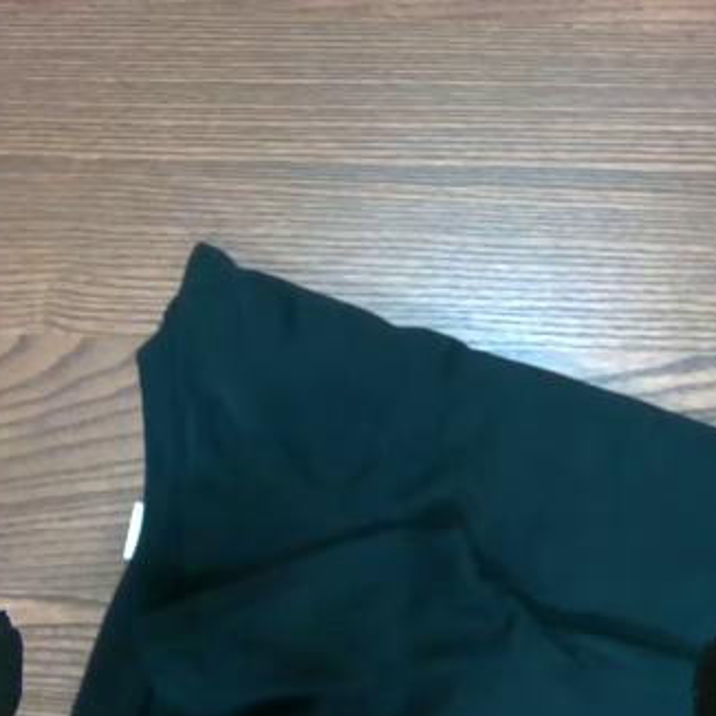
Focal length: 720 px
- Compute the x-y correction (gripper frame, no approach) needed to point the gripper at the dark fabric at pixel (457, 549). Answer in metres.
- In the gripper's frame, pointing the fingers straight at the dark fabric at pixel (457, 549) calls for a shift of 0.042 meters to the right and 0.130 meters down.
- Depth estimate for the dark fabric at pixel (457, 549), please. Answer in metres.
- The dark fabric at pixel (457, 549) sits about 0.321 meters away.
